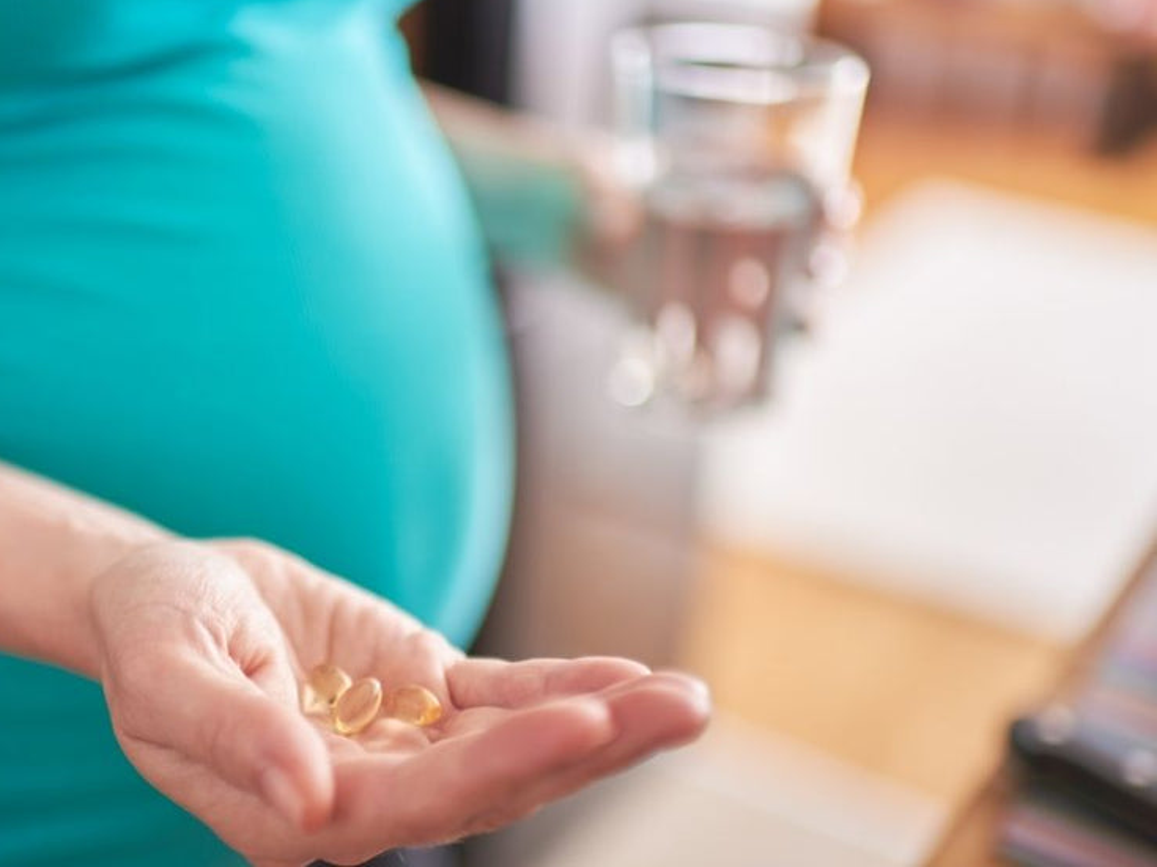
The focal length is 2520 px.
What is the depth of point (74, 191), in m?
0.617
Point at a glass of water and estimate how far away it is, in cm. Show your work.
Location: (728, 202)
Opposite edges: (691, 411), (756, 27)
Span in pixels = sqrt((756 - 691)^2 + (411 - 27)^2) = 389 px
Real span ≈ 11.5 cm
Distance = focal length * real span / span in pixels = 2520 * 11.5 / 389 = 74.5 cm
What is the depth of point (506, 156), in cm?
77.9
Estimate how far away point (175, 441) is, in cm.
62.1
